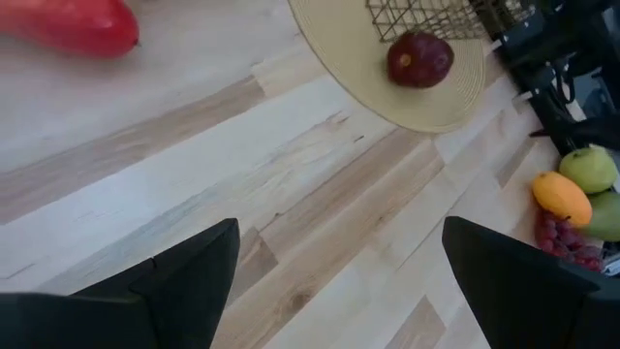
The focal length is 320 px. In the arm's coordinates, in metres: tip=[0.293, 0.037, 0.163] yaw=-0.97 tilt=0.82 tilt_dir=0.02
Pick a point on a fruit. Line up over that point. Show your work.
Fruit: pixel (420, 54)
Where the gripper would land: (218, 259)
Error right in the image ≈ 0.199 m
Error up in the image ≈ 0.235 m
Image right, in the arm's axes = (cos(yaw), sin(yaw)) = (cos(-0.97), sin(-0.97)) = (0.565, -0.825)
Image up, in the arm's axes = (-sin(yaw), cos(yaw)) = (0.825, 0.565)
Move = error right × image right + error up × image up = 0.199 × (0.565, -0.825) + 0.235 × (0.825, 0.565) = (0.306, -0.031) m
Goal = tip + move = (0.293, 0.037) + (0.306, -0.031) = (0.599, 0.006) m
Length of the move = √(0.306² + (-0.031)²) = 0.308 m
Lined up already (within 0.02 m)? 0.308 ≥ 0.02, so no
